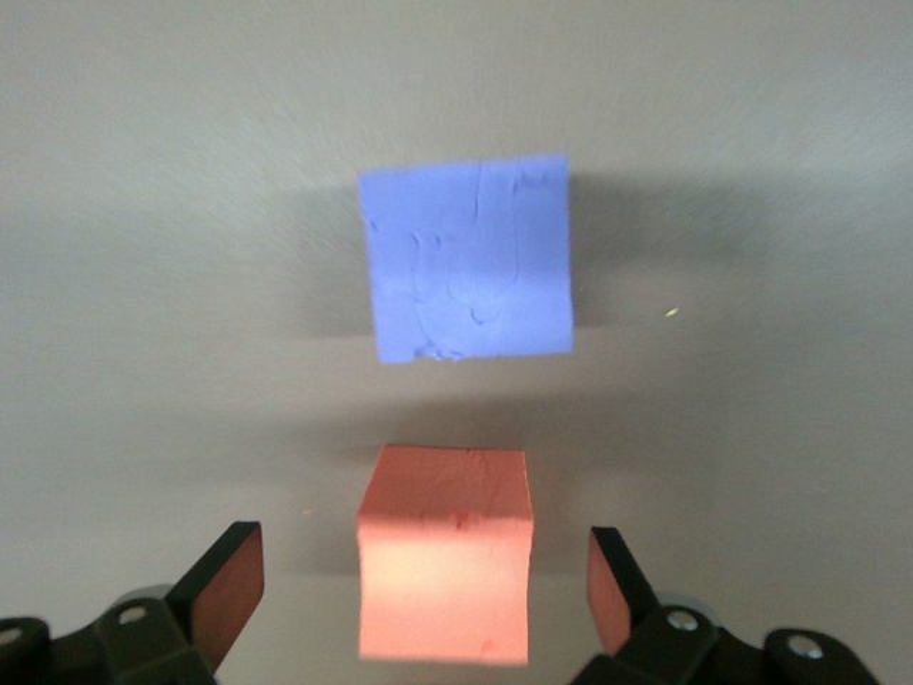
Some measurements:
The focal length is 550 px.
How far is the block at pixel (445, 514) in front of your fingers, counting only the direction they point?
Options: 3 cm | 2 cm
3 cm
